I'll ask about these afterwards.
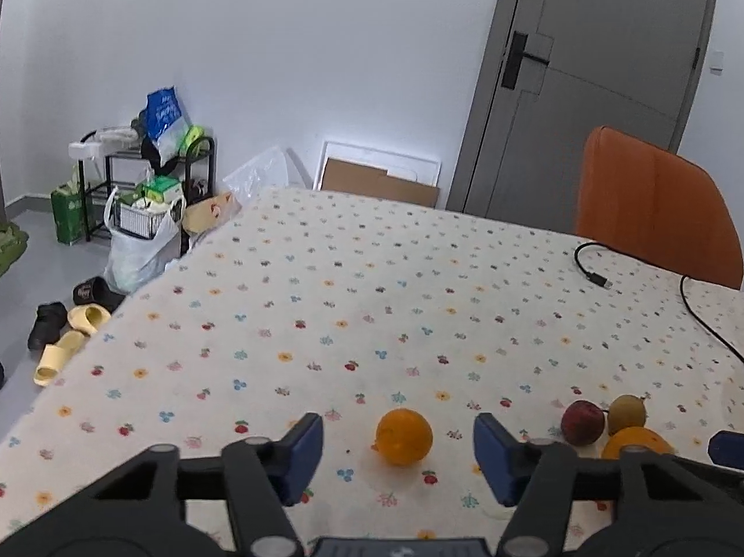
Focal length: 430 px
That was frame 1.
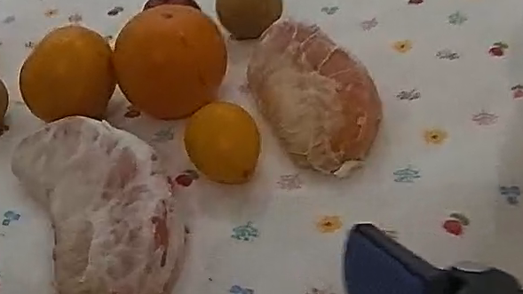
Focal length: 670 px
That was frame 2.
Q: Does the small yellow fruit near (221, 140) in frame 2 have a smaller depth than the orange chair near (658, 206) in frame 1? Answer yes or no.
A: yes
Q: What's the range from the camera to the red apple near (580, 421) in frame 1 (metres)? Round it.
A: approximately 0.21 m
